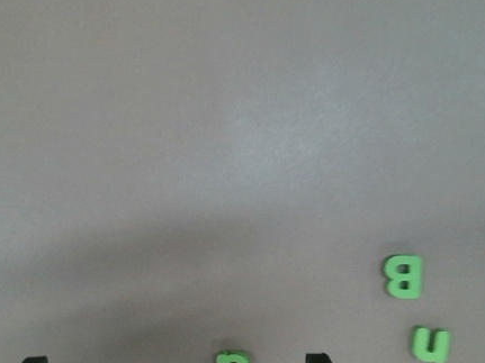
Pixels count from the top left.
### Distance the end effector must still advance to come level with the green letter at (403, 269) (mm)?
around 87 mm

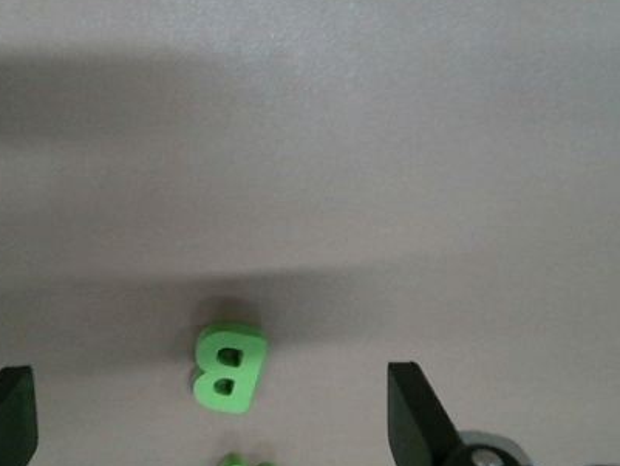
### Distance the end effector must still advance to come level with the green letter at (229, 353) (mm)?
around 11 mm

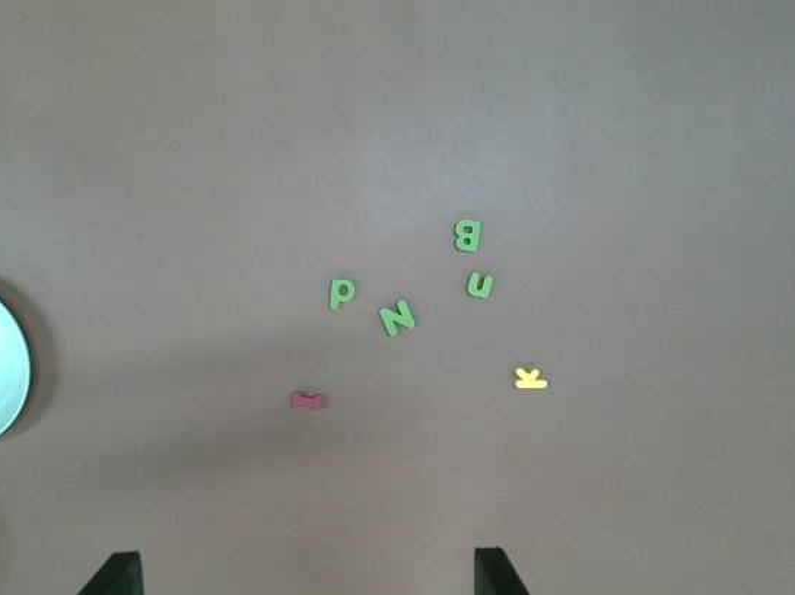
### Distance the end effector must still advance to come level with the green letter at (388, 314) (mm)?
around 412 mm

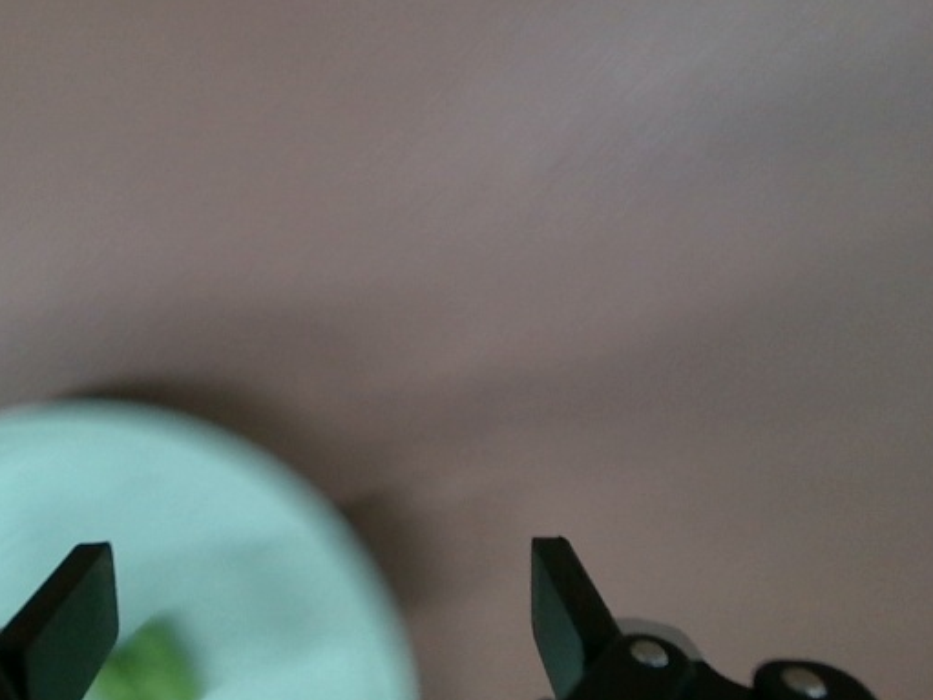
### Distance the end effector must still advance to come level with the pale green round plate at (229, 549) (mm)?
around 55 mm

